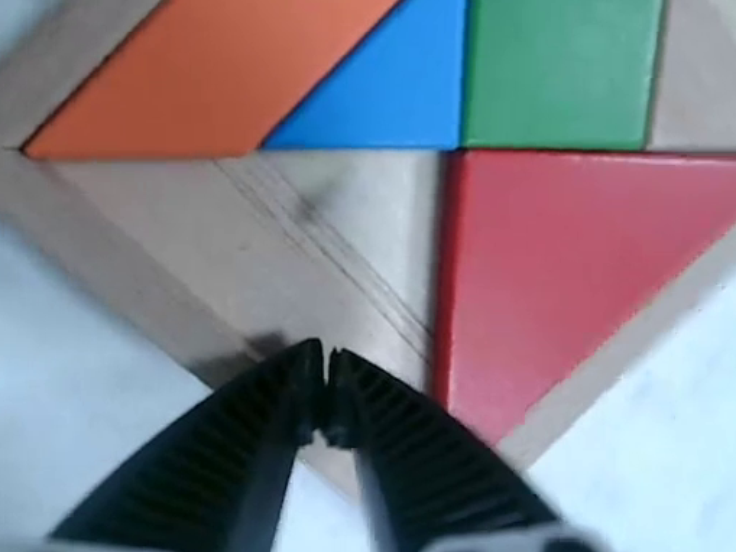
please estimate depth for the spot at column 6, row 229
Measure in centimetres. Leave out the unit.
11.7
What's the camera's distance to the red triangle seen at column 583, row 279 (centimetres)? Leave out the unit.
13.9
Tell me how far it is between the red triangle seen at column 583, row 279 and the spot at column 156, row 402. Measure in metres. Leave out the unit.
0.092
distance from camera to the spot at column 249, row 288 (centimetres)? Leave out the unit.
13.0
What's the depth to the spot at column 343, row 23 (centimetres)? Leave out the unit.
11.5
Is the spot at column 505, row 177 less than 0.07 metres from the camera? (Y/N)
N
